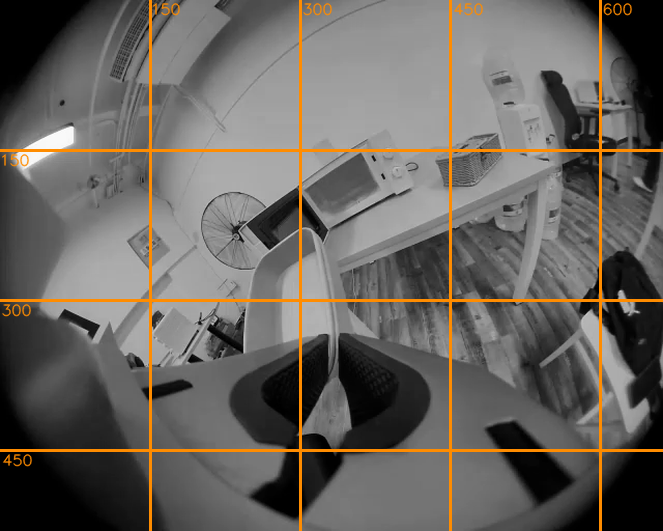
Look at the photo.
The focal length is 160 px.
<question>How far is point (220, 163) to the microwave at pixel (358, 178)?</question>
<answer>Approx. 1899 millimeters.</answer>
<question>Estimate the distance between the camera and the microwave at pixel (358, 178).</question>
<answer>Approx. 632 millimeters.</answer>
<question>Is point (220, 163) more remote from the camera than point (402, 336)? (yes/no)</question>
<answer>Yes.</answer>
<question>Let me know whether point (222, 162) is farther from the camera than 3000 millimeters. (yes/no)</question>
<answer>No.</answer>
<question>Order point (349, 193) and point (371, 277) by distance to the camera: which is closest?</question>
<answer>Point (349, 193).</answer>
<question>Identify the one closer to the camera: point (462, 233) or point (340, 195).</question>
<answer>Point (340, 195).</answer>
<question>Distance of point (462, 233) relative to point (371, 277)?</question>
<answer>Approx. 1025 millimeters.</answer>
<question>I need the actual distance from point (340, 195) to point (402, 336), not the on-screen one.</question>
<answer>Approx. 989 millimeters.</answer>
